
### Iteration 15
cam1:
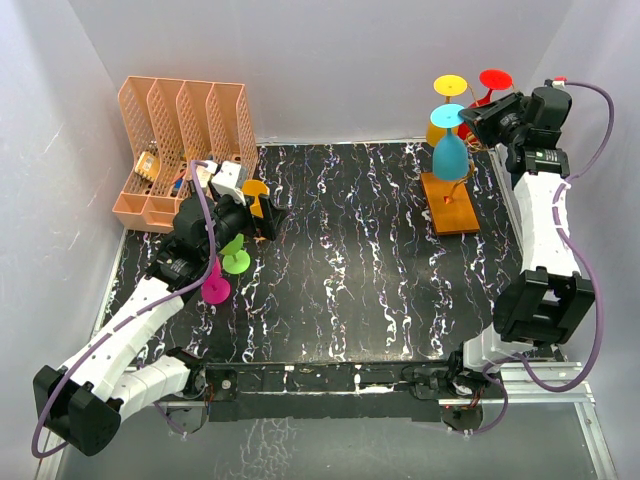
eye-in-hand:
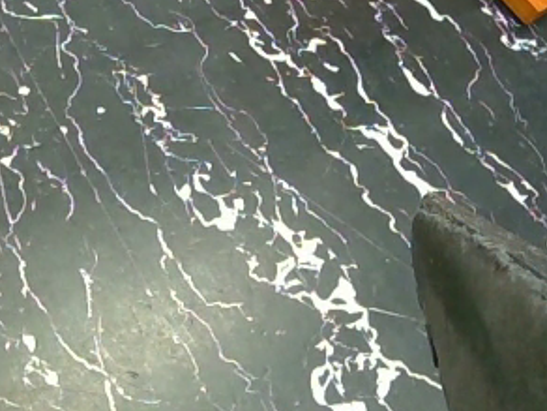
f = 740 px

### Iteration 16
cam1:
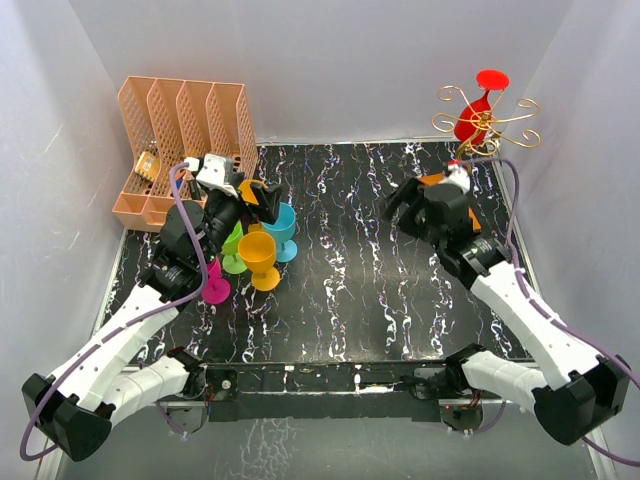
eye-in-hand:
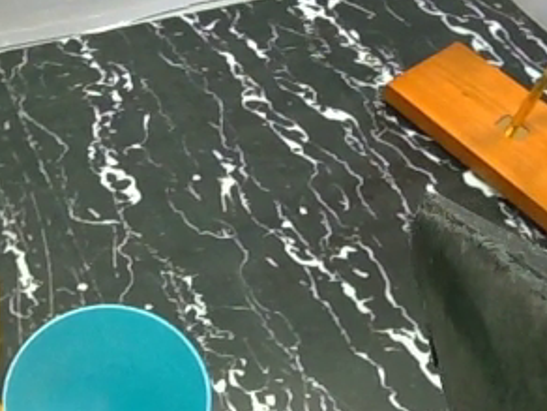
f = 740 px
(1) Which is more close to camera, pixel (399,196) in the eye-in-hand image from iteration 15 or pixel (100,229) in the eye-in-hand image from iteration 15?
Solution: Pixel (100,229) in the eye-in-hand image from iteration 15
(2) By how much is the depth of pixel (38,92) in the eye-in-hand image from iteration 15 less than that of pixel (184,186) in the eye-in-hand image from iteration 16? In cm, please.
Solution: 15 cm
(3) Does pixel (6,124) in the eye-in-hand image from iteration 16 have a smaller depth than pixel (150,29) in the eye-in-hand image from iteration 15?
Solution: No
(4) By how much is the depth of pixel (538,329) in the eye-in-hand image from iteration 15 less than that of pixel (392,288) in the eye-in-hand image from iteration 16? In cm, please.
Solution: 48 cm
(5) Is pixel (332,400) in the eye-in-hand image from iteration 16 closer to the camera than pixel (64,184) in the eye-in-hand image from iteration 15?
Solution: No
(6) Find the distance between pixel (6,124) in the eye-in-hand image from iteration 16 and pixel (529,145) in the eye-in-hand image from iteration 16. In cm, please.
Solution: Approx. 46 cm
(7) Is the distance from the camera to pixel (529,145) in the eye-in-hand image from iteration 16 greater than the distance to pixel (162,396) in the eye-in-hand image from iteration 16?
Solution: Yes
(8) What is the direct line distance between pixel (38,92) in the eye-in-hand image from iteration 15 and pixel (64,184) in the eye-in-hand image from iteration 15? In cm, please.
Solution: Approx. 6 cm
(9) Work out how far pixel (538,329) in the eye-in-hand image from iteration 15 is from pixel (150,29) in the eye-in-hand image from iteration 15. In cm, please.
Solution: Approx. 42 cm
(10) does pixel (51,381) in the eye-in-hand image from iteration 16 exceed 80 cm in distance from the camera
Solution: No
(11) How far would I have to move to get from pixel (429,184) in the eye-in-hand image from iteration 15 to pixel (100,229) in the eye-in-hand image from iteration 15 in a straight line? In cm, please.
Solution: Approx. 22 cm
